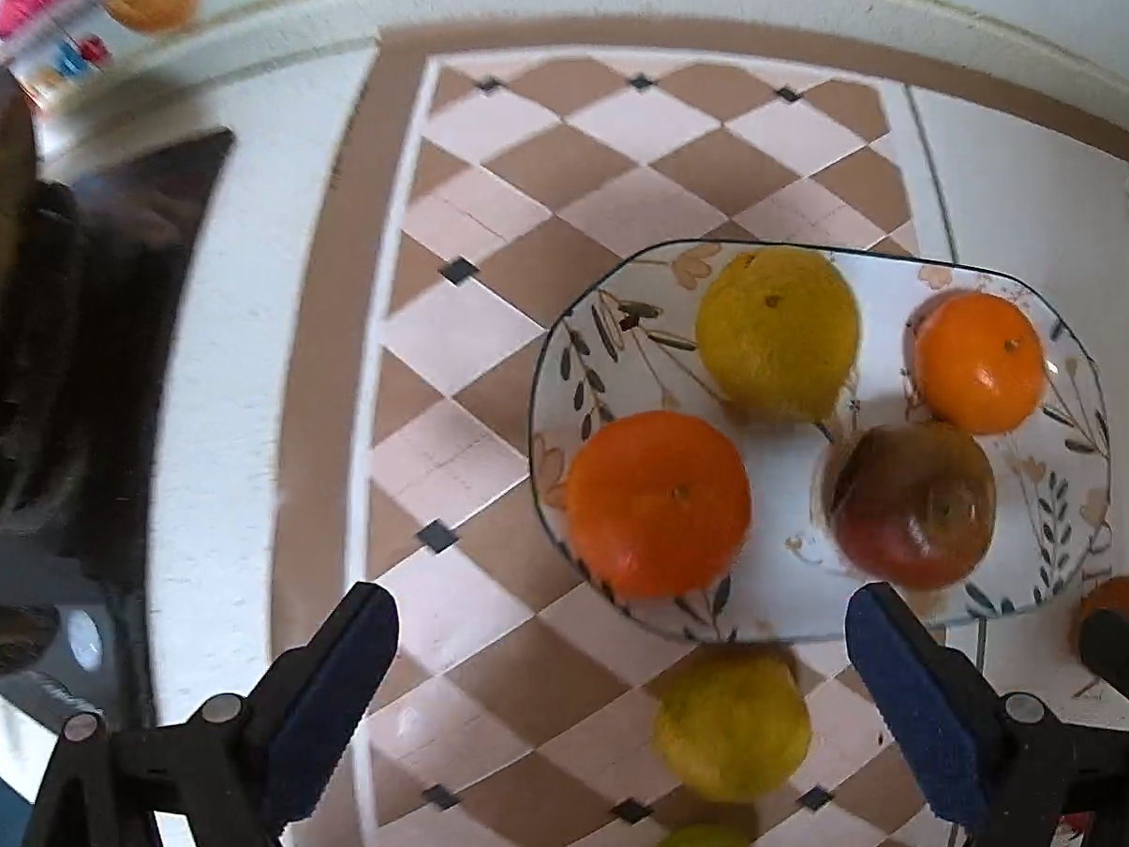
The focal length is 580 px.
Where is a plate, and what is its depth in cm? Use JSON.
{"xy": [622, 354], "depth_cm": 23.0}
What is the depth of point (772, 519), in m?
0.222
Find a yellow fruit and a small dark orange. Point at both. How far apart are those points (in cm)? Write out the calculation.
Yellow fruit: at (779, 320), depth ≈ 17.7 cm
Small dark orange: at (659, 489), depth ≈ 17.3 cm
Difference in the image plane ≈ 6.6 cm
Depth difference = 17.7 - 17.3 = 0.4 cm
Straight-line distance = √(difference in the image plane² + depth difference²) = √(6.6² + 0.4²) = 6.6 cm
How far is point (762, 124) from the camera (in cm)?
26.8
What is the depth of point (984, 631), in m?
0.219
